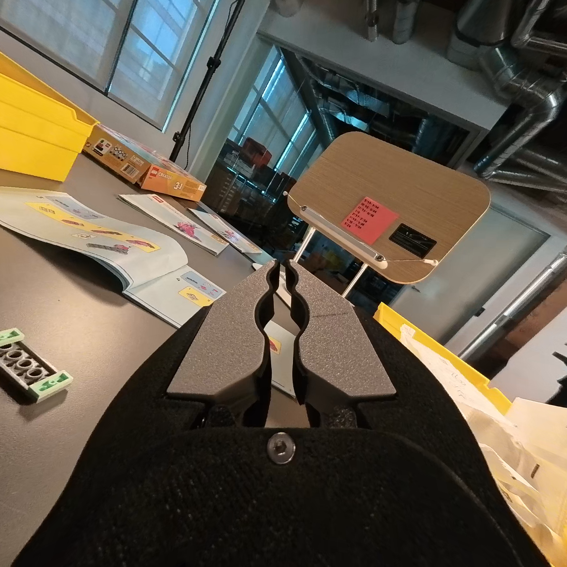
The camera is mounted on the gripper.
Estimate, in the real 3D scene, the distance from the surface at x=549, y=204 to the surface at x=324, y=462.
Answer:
4.63 meters
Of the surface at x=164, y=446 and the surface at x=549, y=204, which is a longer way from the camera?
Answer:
The surface at x=549, y=204
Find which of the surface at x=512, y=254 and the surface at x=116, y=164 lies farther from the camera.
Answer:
The surface at x=512, y=254
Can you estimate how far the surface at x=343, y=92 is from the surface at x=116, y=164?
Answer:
4.19 meters
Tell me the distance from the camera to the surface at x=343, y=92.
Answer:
3.55 meters
